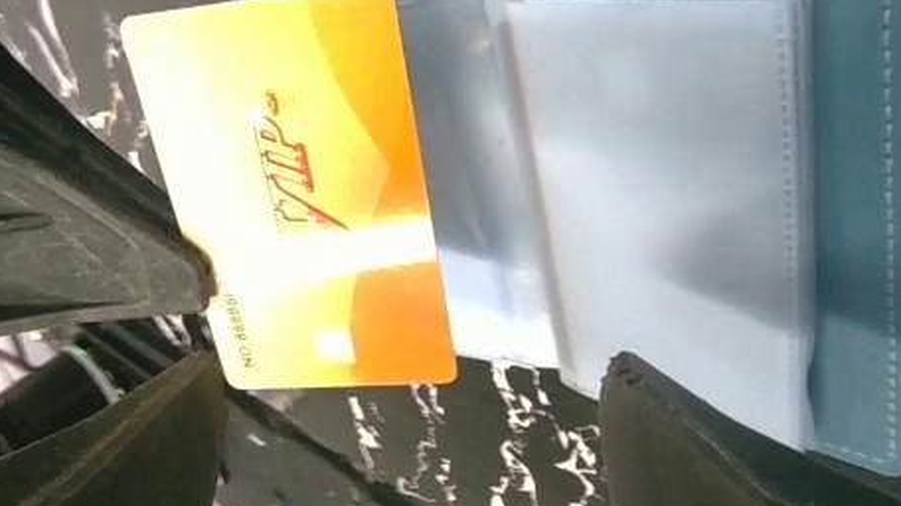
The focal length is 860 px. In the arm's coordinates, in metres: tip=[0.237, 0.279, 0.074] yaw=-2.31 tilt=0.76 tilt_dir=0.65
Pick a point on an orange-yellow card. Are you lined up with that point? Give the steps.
Orange-yellow card: at (269, 74)
Where the gripper would land if lowered straight down: (571, 229)
Offset right in the image ≈ -0.047 m
Offset up in the image ≈ 0.033 m
Image right, in the arm's axes = (cos(yaw), sin(yaw)) = (cos(-2.31), sin(-2.31)) = (-0.674, -0.739)
Image up, in the arm's axes = (-sin(yaw), cos(yaw)) = (0.739, -0.674)
Move = offset right × image right + offset up × image up = -0.047 × (-0.674, -0.739) + 0.033 × (0.739, -0.674) = (0.056, 0.012) m
Goal = tip + move = (0.237, 0.279) + (0.056, 0.012) = (0.293, 0.291) m
Length of the move = √(0.056² + 0.012²) = 0.057 m
Lined up (within 0.02 m)? 0.057 ≥ 0.02, so no
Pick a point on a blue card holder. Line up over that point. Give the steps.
Blue card holder: at (666, 84)
Where the gripper would land if lowered straight down: (571, 229)
Offset right in the image ≈ 0.012 m
Offset up in the image ≈ 0.040 m
Image right, in the arm's axes = (cos(yaw), sin(yaw)) = (cos(-2.31), sin(-2.31)) = (-0.674, -0.739)
Image up, in the arm's axes = (-sin(yaw), cos(yaw)) = (0.739, -0.674)
Move = offset right × image right + offset up × image up = 0.012 × (-0.674, -0.739) + 0.040 × (0.739, -0.674) = (0.021, -0.036) m
Goal = tip + move = (0.237, 0.279) + (0.021, -0.036) = (0.258, 0.243) m
Length of the move = √(0.021² + (-0.036)²) = 0.042 m
Already lined up (within 0.02 m)? 0.042 ≥ 0.02, so no
